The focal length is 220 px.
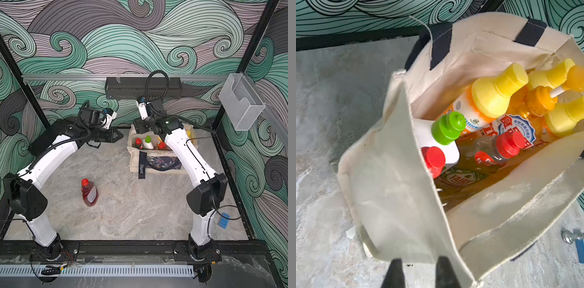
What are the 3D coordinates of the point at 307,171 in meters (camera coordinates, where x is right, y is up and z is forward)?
(-0.204, -0.039, 0.329)

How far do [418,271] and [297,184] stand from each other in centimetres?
23.0

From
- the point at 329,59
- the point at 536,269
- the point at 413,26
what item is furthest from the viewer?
the point at 413,26

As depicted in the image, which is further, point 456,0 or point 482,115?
point 456,0

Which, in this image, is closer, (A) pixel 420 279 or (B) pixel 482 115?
(B) pixel 482 115

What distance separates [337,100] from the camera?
15.35 inches

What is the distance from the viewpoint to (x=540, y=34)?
327 mm

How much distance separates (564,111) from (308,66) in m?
0.43

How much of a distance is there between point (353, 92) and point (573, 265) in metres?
0.61

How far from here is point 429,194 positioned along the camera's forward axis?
16.8 centimetres

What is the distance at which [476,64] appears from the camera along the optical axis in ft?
1.10

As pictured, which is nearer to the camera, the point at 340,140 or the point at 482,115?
the point at 482,115

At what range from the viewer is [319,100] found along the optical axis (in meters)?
0.37

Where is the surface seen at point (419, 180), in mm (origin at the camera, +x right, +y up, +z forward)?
(-16, -26, 173)

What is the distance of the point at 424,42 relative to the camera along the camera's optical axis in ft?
0.68

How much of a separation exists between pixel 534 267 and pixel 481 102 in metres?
0.39

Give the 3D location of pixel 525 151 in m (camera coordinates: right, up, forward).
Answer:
(0.117, -0.009, 0.327)

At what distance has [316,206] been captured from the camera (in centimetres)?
32.1

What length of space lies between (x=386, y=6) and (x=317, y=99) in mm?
257

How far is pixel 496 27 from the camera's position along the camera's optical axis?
293 millimetres

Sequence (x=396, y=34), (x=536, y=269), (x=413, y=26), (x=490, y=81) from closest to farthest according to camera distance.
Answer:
(x=490, y=81) < (x=536, y=269) < (x=396, y=34) < (x=413, y=26)

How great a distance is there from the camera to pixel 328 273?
0.30 m

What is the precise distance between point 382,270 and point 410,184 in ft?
0.74
